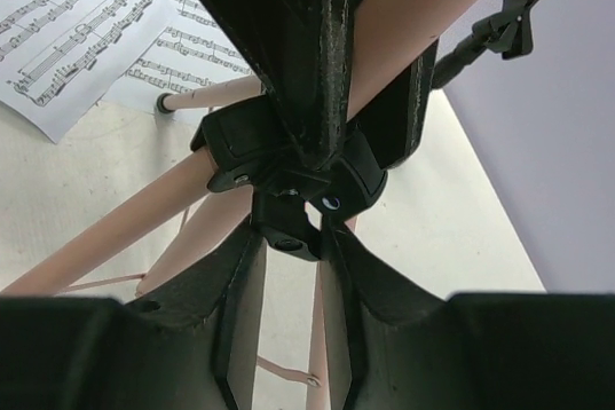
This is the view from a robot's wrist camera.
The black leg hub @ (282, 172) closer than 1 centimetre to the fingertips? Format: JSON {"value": false}
